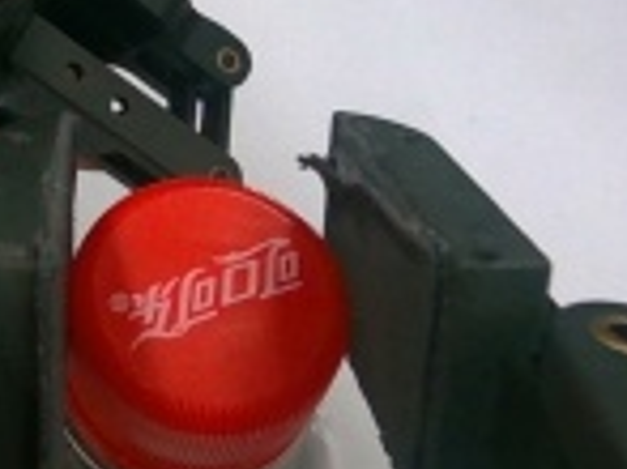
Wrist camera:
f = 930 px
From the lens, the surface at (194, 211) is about 8.8 centimetres away.
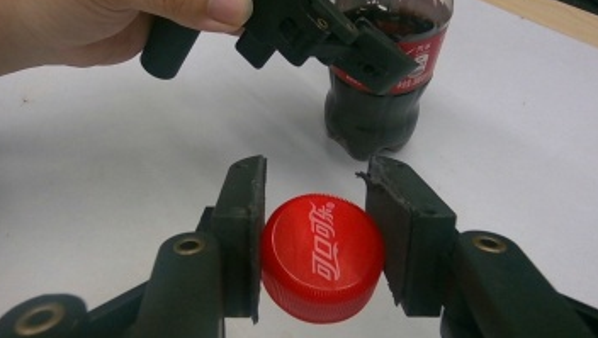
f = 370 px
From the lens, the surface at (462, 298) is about 7.0 centimetres away.
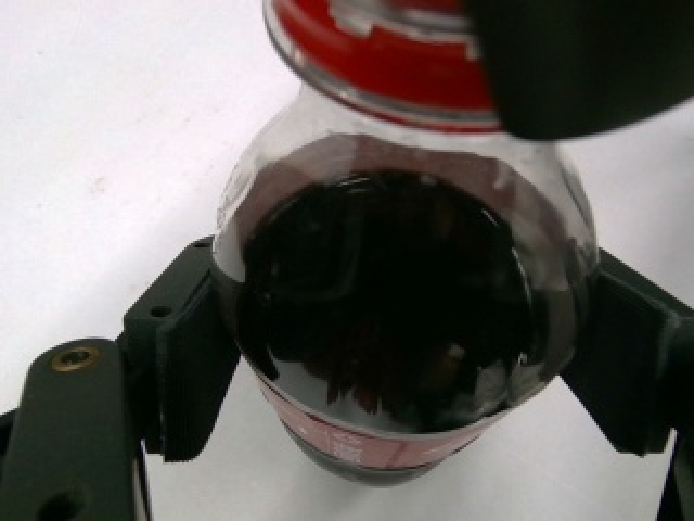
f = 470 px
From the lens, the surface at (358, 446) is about 8.5 centimetres away.
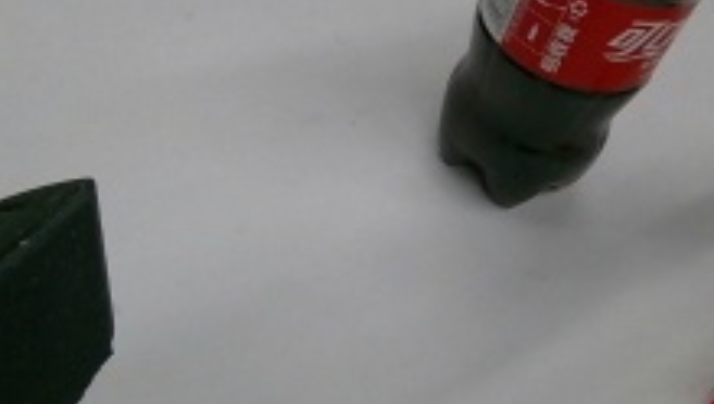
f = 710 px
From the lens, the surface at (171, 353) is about 21.1 centimetres away.
